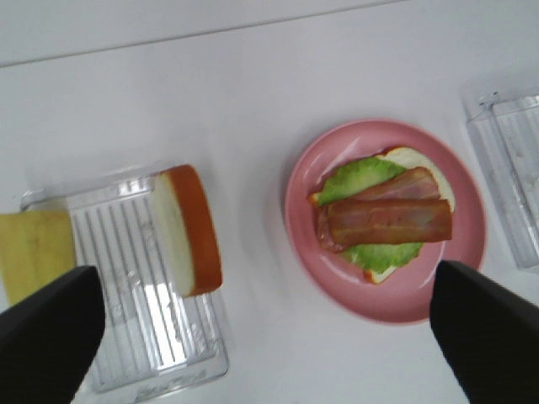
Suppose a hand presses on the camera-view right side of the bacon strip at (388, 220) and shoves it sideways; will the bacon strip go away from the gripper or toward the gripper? toward the gripper
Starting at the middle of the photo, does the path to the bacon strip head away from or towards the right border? towards
